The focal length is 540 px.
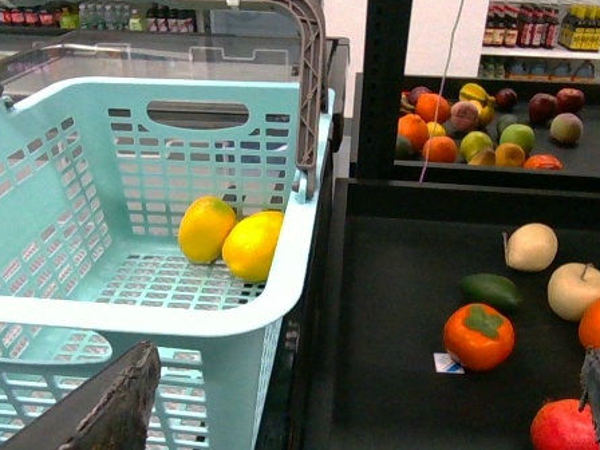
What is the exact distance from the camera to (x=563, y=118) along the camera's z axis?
4.613ft

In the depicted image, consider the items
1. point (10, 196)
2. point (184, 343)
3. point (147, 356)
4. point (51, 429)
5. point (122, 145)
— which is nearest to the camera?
point (51, 429)

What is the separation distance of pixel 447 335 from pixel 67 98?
508mm

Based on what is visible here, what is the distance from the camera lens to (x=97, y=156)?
566 millimetres

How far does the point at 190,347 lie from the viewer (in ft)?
0.79

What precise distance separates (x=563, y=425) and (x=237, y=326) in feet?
1.44

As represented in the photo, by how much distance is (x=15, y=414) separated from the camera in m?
0.29

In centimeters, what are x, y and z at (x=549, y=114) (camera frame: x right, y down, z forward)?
(72.7, -32.1, 153.3)

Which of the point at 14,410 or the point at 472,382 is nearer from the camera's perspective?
the point at 14,410

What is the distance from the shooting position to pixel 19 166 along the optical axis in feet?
1.50

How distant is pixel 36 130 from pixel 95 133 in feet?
0.27

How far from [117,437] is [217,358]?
165 mm

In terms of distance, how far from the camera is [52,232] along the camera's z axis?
494 mm

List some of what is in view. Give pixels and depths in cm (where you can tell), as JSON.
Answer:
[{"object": "pale blue basket", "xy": [95, 311]}, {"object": "red apple", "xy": [569, 438], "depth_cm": 49.8}]

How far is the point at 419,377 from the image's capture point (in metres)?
0.66

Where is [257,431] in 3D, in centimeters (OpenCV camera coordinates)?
(-3.0, 14.8, 37.7)

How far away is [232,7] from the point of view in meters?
0.32

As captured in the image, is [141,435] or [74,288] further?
[74,288]
